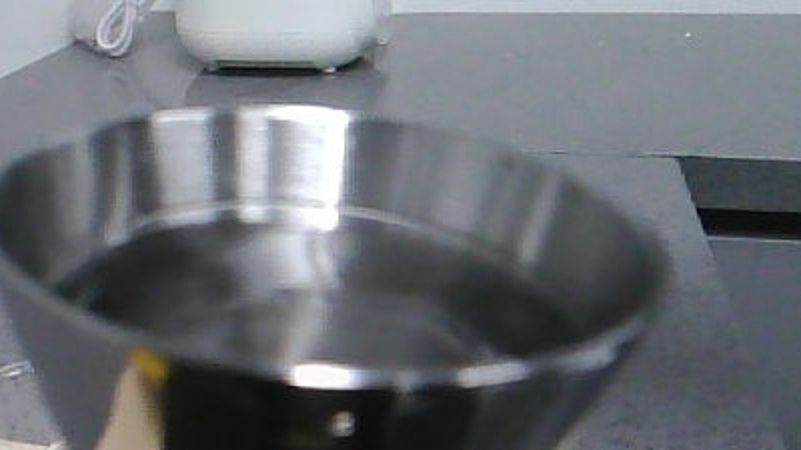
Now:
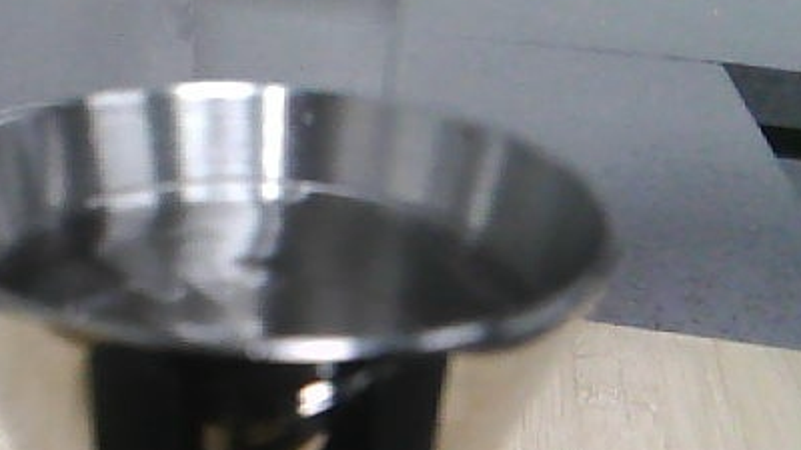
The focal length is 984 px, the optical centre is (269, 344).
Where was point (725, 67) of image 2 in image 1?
[680, 160]
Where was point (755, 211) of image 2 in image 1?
[690, 332]
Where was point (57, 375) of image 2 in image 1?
moved
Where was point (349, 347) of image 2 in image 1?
moved
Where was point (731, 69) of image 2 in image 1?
[686, 161]
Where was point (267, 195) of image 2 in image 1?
moved
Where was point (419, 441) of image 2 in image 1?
on the gripper
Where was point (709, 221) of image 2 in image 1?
[645, 349]
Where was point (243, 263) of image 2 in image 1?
moved
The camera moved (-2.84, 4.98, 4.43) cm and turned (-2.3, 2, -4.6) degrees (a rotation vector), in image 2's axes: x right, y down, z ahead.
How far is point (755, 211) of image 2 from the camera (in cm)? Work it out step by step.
Match in image 1: (690, 332)
Lens distortion: small
Corrected for the turn = (690, 332) rotated by (2.3, -2, 4.6) degrees = (651, 325)
Disparity in y = 325 − 211 = 114 px
Pixels from centre = 325 − 344 = -19 px
Depth = (focal length × move down − pixels from centre × move ahead) ÷ disparity = (984 × 4.98 − (-19) × 4.43) ÷ 114 = (4900.32 − (-84.17)) ÷ 114 = 4984.49 ÷ 114 = 43.7 cm
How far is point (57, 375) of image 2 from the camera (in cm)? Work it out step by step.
Match in image 1: it moved, so can't triangulate
Depth by eye ≈ 5.7 cm
